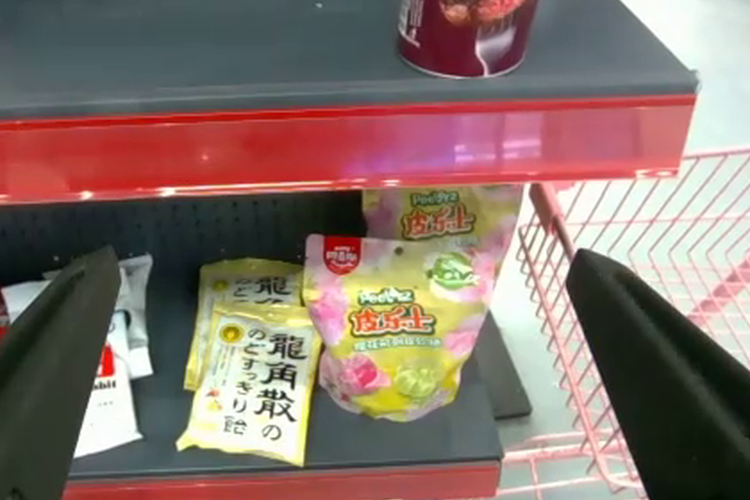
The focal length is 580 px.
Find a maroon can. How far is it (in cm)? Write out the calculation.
Position in the image: (466, 18)
Opposite edges: (399, 22), (533, 22)
Size in pixels = 533 - 399 = 134 px
Real size ~ 6.3 cm
Distance = focal length * real size / size in pixels = 580 * 6.3 / 134 = 27.3 cm
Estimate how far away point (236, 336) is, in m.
0.67
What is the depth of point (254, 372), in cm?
64.5
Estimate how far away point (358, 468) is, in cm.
59.3
